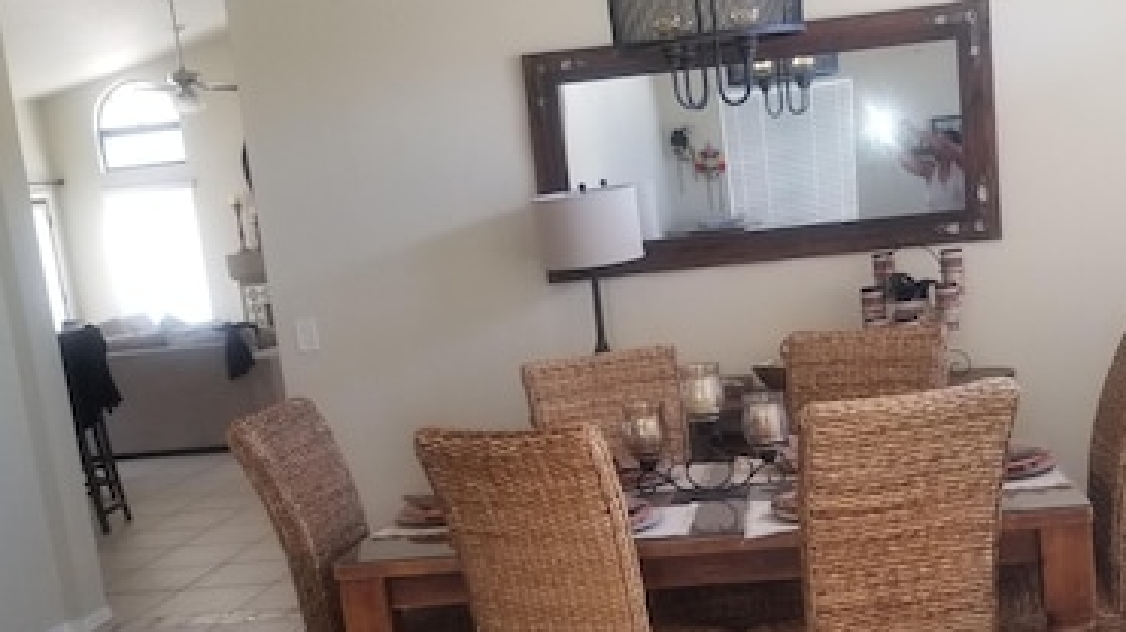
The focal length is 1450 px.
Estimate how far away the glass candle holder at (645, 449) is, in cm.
335.0
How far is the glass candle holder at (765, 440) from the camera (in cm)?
342.8
